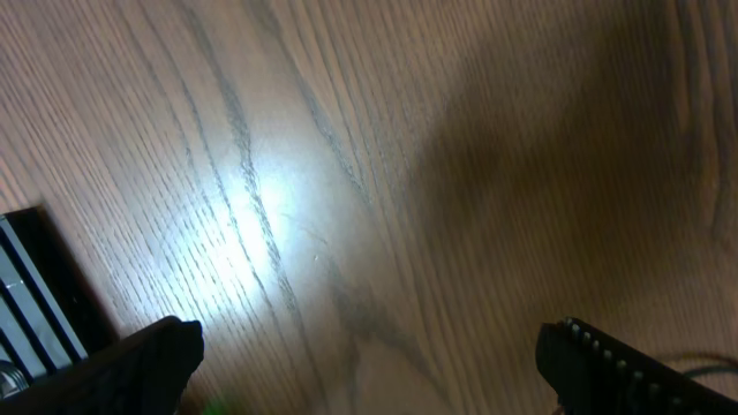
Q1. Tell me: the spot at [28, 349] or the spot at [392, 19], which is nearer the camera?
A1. spot at [392, 19]

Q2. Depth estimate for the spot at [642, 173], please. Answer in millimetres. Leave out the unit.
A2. 217

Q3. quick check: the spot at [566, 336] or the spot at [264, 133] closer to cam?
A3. spot at [566, 336]

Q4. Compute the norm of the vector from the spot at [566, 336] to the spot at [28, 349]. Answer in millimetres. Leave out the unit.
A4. 321

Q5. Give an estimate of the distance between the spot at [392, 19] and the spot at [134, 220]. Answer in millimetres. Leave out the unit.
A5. 207

